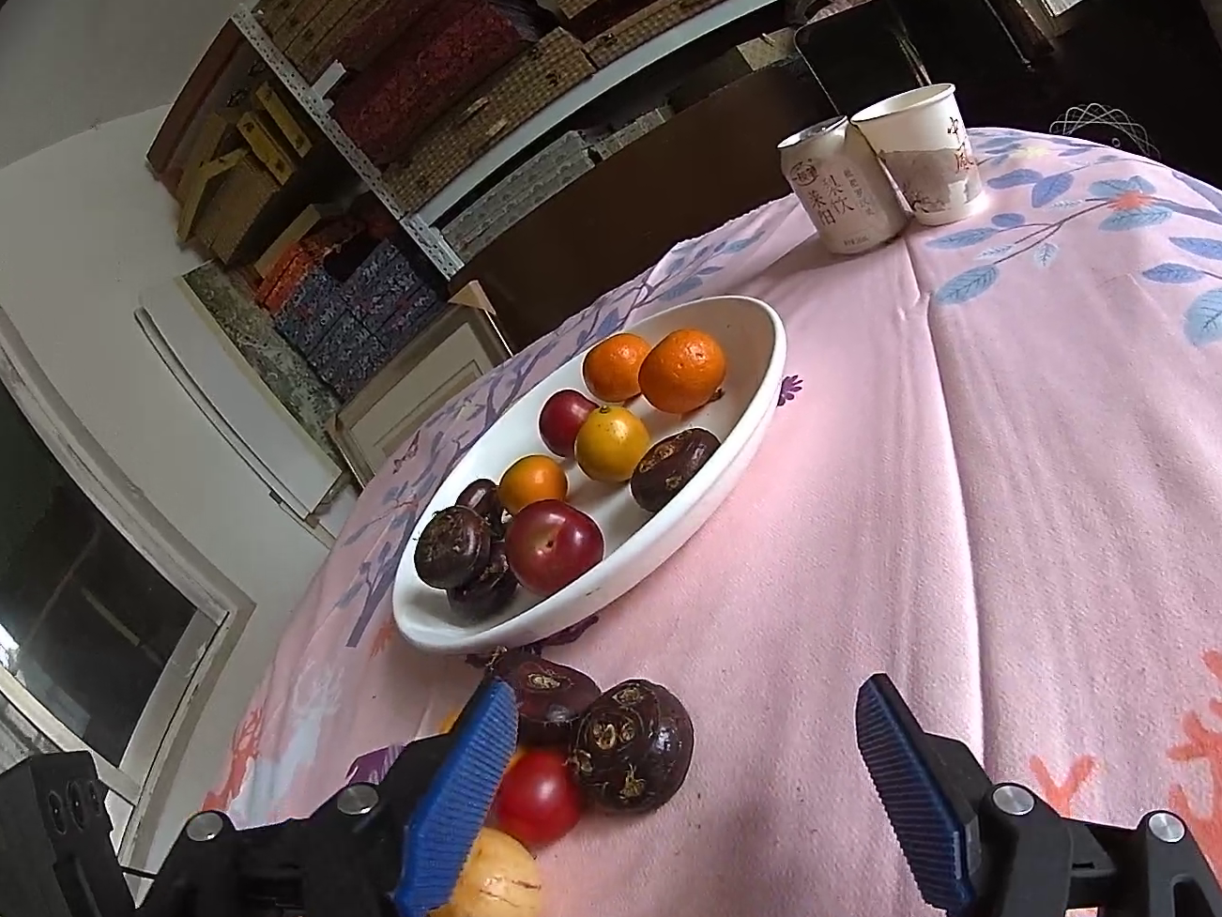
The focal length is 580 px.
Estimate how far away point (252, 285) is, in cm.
124.1
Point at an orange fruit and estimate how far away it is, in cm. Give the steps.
Location: (682, 371)
Opposite edges: (651, 404), (714, 340)
Size in pixels = √((714 - 651)² + (404 - 340)²) = 90 px
Physical size ≈ 4.6 cm
Distance from the camera = focal length × physical size / size in pixels = 580 × 4.6 / 90 = 29.6 cm
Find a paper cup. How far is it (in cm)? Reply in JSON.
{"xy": [917, 129], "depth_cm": 26.0}
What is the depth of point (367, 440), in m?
1.40
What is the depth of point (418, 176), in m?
1.01
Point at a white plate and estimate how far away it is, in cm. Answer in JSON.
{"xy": [750, 333], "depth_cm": 29.2}
